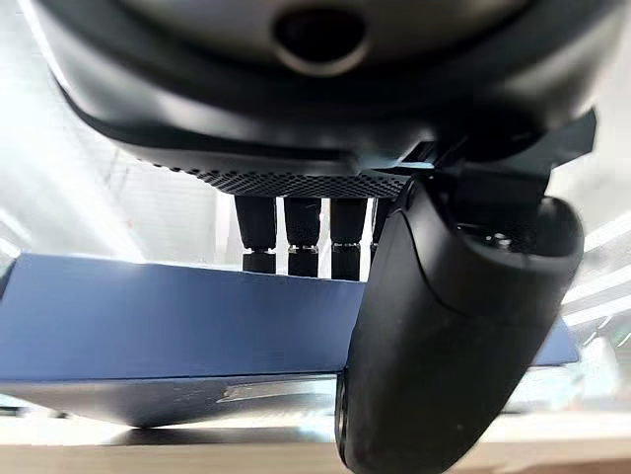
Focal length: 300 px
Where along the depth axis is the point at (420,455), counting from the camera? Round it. 8 cm.
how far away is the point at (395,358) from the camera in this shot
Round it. 7 cm.
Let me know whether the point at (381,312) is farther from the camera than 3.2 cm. Yes.
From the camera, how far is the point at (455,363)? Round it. 6 cm.
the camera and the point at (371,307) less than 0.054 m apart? No.
